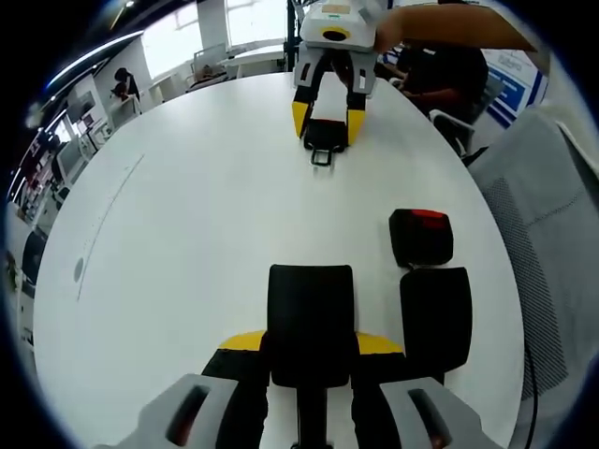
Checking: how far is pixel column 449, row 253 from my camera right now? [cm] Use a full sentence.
The distance from the camera to pixel column 449, row 253 is 12.4 centimetres.
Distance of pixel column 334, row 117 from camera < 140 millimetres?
No
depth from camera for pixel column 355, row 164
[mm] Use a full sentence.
Pixel column 355, row 164 sits 211 millimetres from the camera.
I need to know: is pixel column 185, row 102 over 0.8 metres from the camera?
No
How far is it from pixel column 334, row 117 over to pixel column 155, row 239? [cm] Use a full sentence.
The Euclidean distance from pixel column 334, row 117 to pixel column 155, row 239 measures 30.3 centimetres.
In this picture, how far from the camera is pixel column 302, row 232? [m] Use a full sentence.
Relative to the camera, pixel column 302, row 232 sits at a depth of 0.167 metres.
